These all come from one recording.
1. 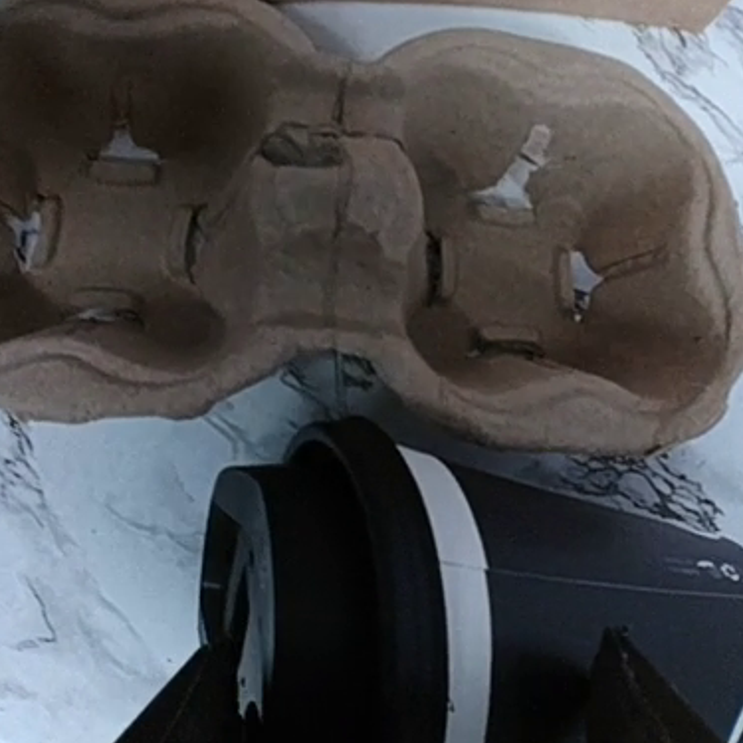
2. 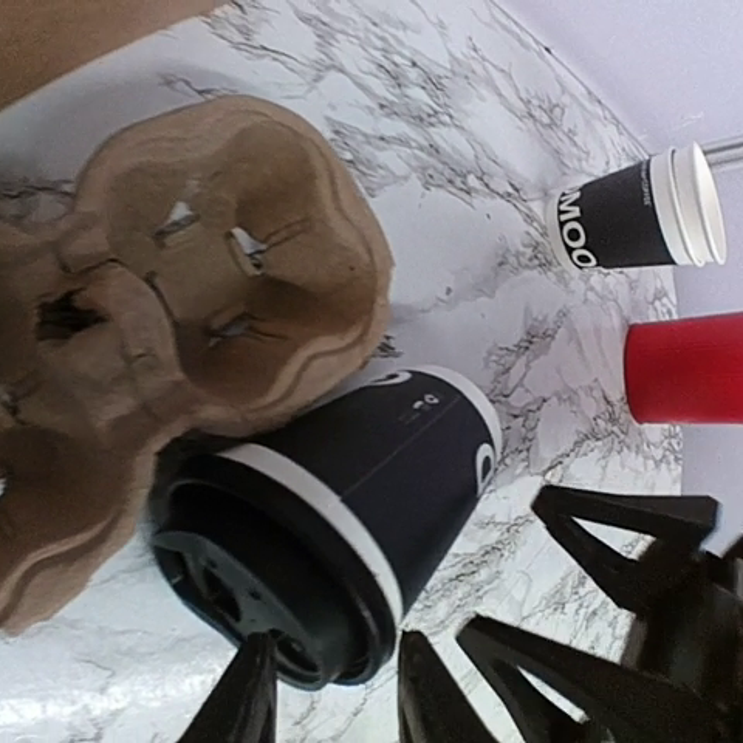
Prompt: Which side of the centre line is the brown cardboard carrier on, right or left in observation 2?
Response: left

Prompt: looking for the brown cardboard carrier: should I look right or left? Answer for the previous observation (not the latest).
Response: left

